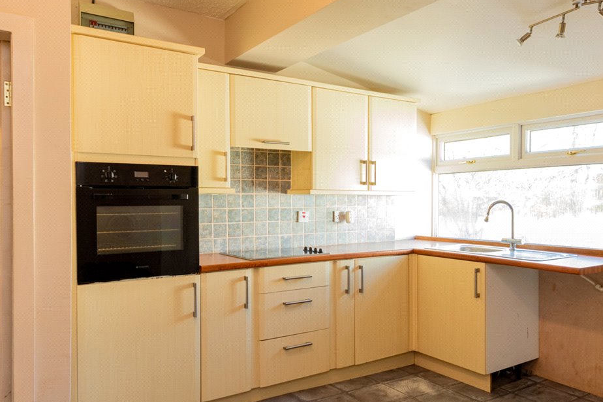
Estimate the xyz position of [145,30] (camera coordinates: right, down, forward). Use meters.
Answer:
(-0.96, -1.07, 3.28)

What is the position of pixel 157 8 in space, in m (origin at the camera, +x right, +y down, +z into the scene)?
(-0.89, -1.21, 3.31)

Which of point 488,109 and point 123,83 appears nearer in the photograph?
point 123,83

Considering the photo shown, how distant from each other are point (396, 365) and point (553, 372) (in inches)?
42.8

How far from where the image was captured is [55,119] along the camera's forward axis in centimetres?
215

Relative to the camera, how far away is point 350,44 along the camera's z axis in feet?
11.0

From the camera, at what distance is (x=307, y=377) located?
10.5ft

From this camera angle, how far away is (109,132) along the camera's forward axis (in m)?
2.62

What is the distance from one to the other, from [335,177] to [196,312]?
4.57 feet

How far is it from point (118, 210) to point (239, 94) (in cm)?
107

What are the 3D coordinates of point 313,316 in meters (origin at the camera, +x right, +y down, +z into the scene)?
(0.09, 0.75, 3.20)

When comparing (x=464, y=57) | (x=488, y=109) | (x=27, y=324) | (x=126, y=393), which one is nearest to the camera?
(x=27, y=324)

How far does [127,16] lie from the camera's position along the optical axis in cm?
286

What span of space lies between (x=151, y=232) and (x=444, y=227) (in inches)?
106

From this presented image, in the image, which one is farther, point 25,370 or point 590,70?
point 590,70

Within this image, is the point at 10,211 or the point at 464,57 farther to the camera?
the point at 464,57

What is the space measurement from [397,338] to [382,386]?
409 mm

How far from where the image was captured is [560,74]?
3119mm

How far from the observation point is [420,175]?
440cm

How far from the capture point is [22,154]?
6.83ft

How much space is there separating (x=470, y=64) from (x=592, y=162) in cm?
106

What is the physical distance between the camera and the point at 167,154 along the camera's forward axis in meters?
2.76

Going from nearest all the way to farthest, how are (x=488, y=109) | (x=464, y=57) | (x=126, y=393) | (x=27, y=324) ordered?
(x=27, y=324)
(x=126, y=393)
(x=464, y=57)
(x=488, y=109)
